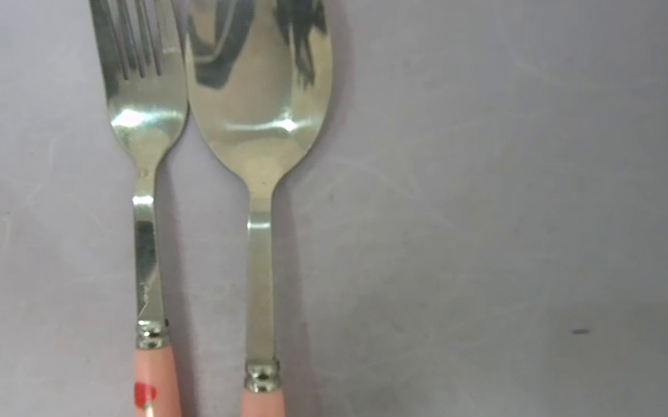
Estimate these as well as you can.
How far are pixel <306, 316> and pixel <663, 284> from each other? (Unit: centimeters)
Around 7.7 cm, point to point.
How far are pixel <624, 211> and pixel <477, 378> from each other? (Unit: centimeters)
Around 4.6 cm, point to point.
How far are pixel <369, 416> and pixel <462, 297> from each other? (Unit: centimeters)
Around 3.6 cm, point to point.
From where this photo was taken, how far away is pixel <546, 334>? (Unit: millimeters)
About 97 mm from the camera.
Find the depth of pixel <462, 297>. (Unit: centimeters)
The depth is 9.7 cm.
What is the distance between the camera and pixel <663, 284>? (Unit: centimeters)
9.7 cm from the camera.
